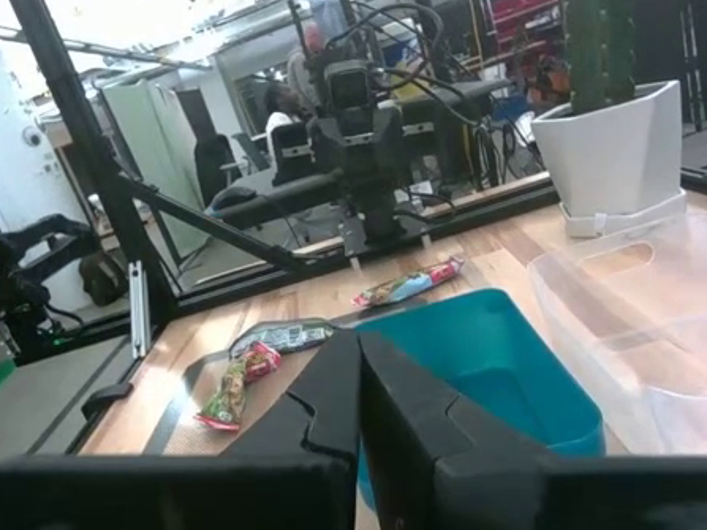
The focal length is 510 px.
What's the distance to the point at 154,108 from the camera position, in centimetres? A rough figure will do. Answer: 378
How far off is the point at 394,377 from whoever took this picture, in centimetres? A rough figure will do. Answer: 8
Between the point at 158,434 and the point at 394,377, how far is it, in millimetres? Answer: 472
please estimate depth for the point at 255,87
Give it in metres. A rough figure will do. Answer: 4.15
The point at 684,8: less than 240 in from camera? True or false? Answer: true
